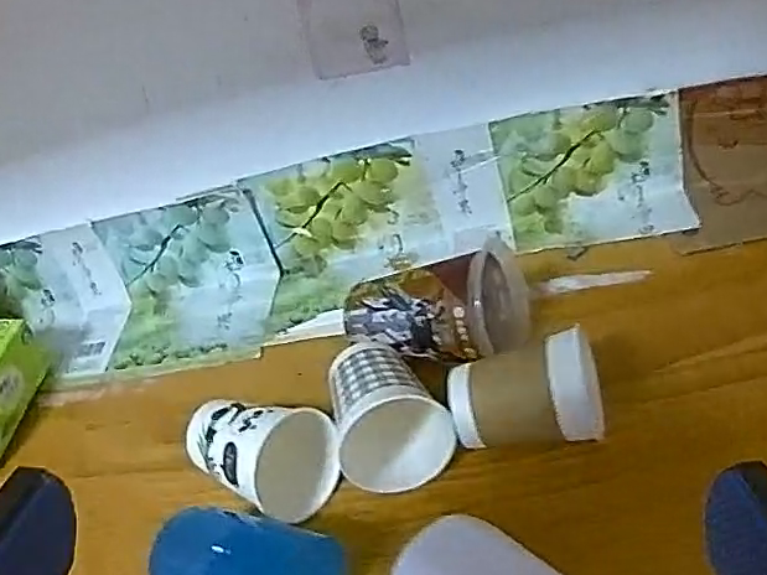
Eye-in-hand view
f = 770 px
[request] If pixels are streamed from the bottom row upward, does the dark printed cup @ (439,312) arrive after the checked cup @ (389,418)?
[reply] yes
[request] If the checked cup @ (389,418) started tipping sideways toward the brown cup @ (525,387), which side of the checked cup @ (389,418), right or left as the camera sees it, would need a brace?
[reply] right
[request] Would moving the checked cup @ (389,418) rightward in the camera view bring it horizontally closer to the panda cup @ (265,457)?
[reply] no
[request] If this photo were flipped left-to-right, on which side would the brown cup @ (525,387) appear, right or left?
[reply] left
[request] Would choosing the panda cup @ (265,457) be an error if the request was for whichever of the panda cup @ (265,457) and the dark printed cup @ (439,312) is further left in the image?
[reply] no
